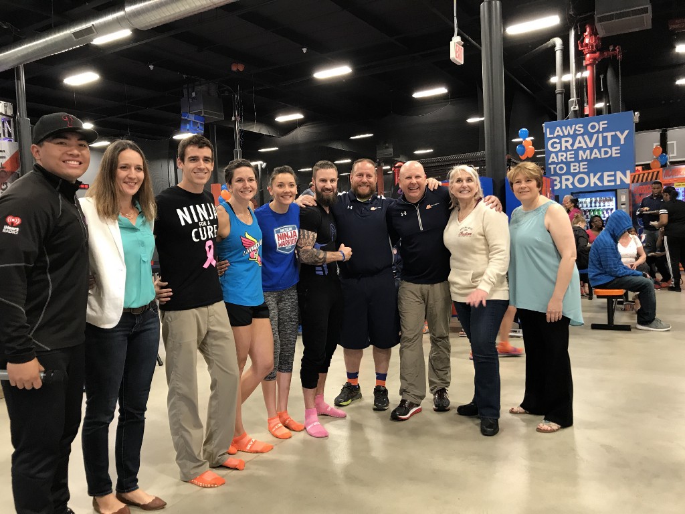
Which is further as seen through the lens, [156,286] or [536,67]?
[536,67]

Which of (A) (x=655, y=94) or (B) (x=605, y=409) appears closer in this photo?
(B) (x=605, y=409)

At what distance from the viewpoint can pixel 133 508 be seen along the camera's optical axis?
2424 mm

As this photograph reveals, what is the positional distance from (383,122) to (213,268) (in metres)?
15.0

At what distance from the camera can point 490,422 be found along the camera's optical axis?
3168 mm

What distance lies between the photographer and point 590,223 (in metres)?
8.93

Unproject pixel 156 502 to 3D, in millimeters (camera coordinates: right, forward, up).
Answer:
(-874, 2402, -1154)

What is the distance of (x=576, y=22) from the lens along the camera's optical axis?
893 centimetres

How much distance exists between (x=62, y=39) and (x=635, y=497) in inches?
349

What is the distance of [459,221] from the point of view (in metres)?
3.27

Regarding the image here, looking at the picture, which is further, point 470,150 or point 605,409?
point 470,150

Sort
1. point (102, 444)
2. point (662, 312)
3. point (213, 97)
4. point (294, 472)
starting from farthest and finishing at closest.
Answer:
1. point (213, 97)
2. point (662, 312)
3. point (294, 472)
4. point (102, 444)

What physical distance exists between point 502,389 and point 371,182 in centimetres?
197

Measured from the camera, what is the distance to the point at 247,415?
12.0 feet

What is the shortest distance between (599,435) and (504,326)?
79.6 inches

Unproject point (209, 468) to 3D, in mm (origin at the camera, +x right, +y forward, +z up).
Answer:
(-714, 2729, -1129)

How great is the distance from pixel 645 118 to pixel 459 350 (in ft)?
49.1

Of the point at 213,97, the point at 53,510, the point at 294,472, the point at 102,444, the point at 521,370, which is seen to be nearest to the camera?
the point at 53,510

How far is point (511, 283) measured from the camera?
3.27 m

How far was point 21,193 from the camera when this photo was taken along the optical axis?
177 centimetres

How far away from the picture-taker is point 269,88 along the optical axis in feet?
46.2

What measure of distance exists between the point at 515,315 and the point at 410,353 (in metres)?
2.72

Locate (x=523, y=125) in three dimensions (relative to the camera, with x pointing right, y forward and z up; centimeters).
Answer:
(511, 1441, 371)
